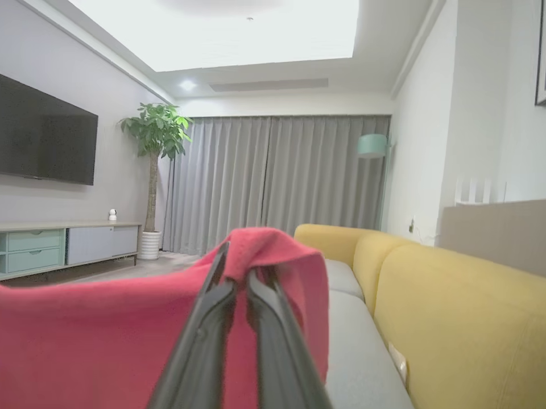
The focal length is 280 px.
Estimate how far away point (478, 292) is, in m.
0.60
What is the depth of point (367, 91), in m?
3.43
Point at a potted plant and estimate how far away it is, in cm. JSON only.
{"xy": [156, 130], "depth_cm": 331.7}
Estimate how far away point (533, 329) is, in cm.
43.7
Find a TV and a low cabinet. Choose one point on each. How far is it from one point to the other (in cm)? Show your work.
TV: pixel (19, 125), depth ≈ 208.6 cm
Low cabinet: pixel (40, 245), depth ≈ 210.9 cm
Difference across the image ≈ 92.8 cm
Depth difference = 210.9 − 208.6 = 2.3 cm
Straight-line distance = √(difference across the image² + depth difference²) = √(92.8² + 2.3²) = 92.8 cm
